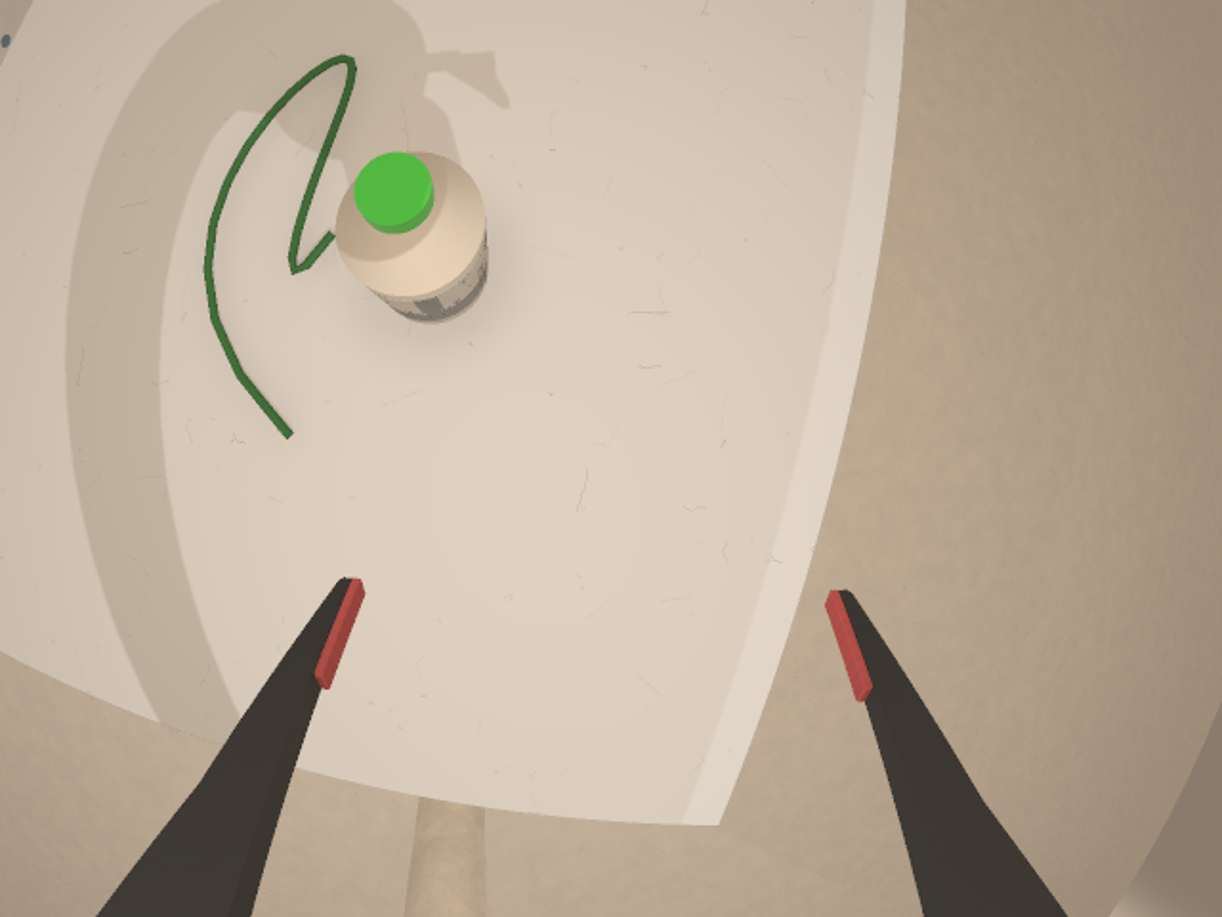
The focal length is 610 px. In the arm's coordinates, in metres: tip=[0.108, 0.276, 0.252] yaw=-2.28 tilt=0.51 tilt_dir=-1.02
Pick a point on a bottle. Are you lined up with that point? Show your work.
Bottle: pixel (415, 235)
Going straight down, the gripper lands at: (526, 455)
Error right in the image ≈ -0.054 m
Error up in the image ≈ 0.100 m
Image right, in the arm's axes = (cos(yaw), sin(yaw)) = (cos(-2.28), sin(-2.28)) = (-0.651, -0.759)
Image up, in the arm's axes = (-sin(yaw), cos(yaw)) = (0.759, -0.651)
Move = error right × image right + error up × image up = -0.054 × (-0.651, -0.759) + 0.100 × (0.759, -0.651) = (0.111, -0.024) m
Goal = tip + move = (0.108, 0.276) + (0.111, -0.024) = (0.219, 0.252) m
Distance to move = √(0.111² + (-0.024)²) = 0.114 m
Lined up (within 0.02 m)? 0.114 ≥ 0.02, so no
